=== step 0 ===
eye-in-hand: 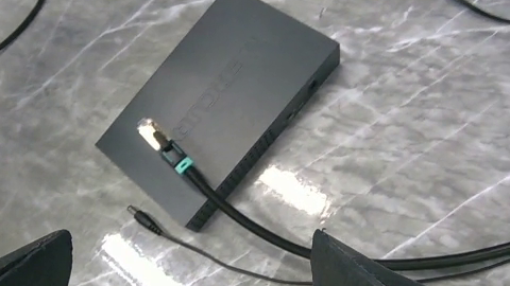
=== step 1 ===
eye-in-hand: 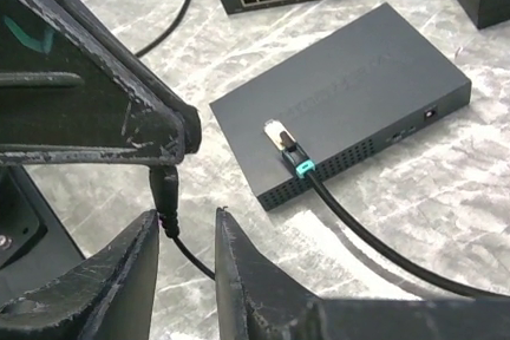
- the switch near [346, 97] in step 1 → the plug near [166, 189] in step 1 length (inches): 8.8
